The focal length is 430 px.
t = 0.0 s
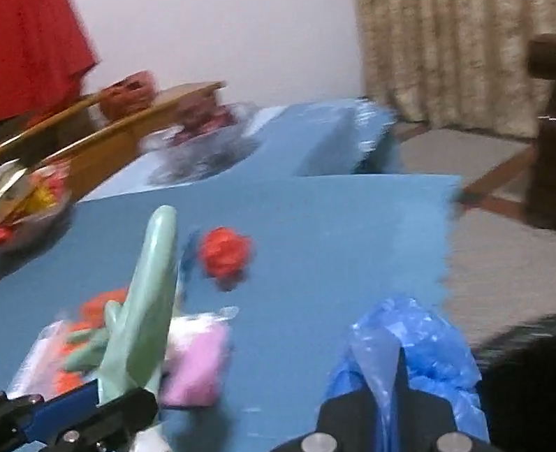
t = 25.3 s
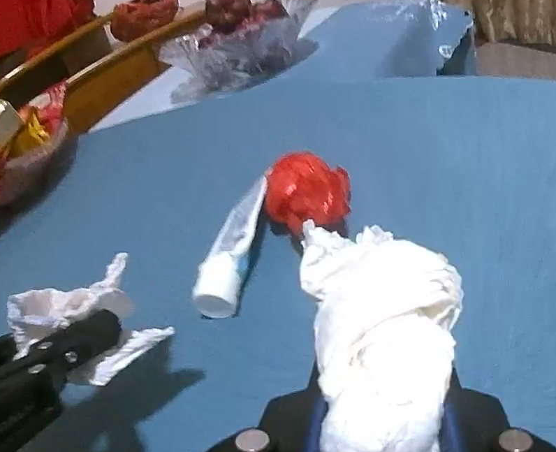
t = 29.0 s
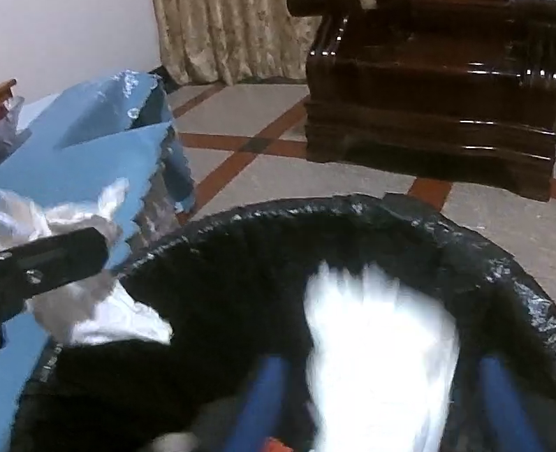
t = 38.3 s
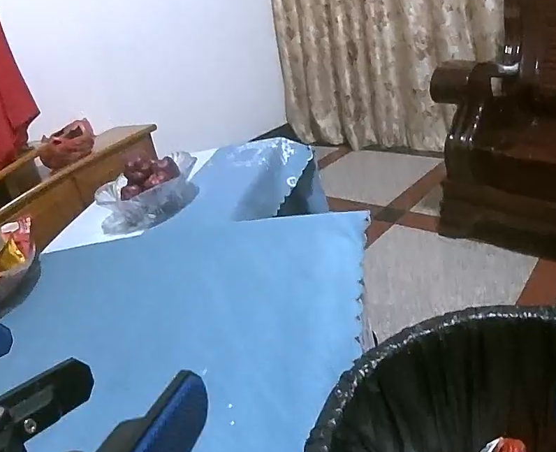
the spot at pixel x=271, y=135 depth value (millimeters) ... 2851
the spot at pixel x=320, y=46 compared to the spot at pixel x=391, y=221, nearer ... spot at pixel x=391, y=221
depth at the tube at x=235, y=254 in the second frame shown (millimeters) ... 272
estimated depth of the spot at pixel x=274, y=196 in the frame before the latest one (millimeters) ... 1343
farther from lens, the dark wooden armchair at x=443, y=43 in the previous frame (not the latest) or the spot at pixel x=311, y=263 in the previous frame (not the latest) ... dark wooden armchair at x=443, y=43 in the previous frame (not the latest)
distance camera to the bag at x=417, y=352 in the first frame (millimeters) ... 126
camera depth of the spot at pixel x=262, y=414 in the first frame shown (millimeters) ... 313
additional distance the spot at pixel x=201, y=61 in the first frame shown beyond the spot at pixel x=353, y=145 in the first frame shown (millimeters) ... 1002
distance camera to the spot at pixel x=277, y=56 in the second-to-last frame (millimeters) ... 2245
